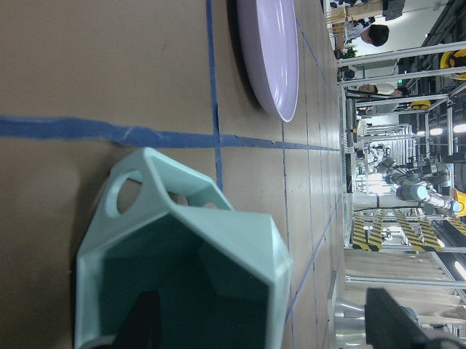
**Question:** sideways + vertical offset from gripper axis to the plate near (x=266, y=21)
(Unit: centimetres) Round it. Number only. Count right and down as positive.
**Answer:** [+2, -22]

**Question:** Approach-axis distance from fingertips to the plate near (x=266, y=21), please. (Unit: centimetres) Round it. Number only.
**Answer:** 28

